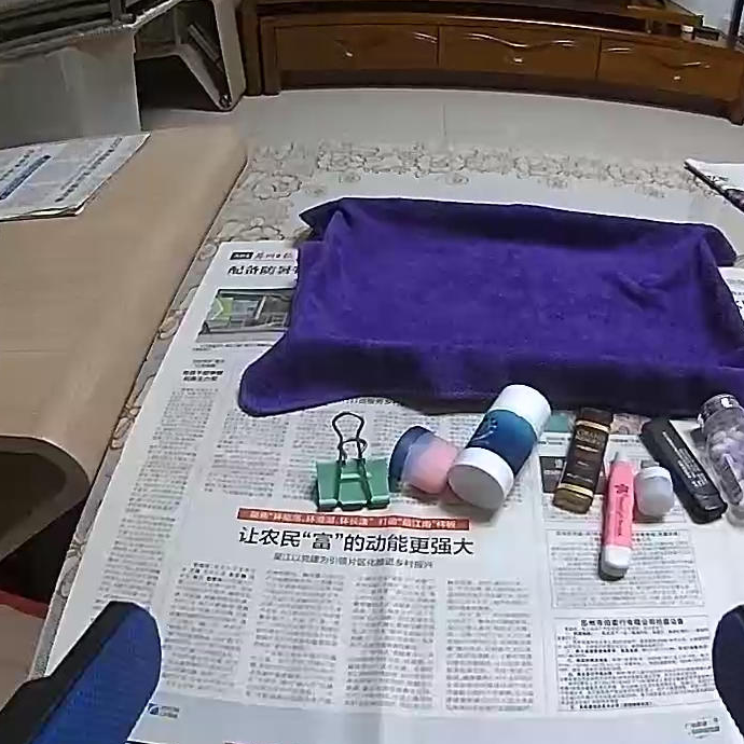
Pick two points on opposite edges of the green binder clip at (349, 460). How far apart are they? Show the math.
Real span ≈ 4.0 cm
Endpoints: (317, 461), (386, 459)
Span in pixels = √((386 − 317)² + (461 − 459)²) = 69 px
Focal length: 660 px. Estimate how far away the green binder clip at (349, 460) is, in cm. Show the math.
Distance from the camera = focal length × real span / span in pixels = 660 × 4.0 / 69 = 38.3 cm
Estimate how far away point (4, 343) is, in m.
0.41
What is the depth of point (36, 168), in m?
0.62
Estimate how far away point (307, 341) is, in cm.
42.8
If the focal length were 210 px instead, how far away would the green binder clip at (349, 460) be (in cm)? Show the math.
Distance from the camera = focal length × real span / span in pixels = 210 × 4.0 / 69 = 12.2 cm
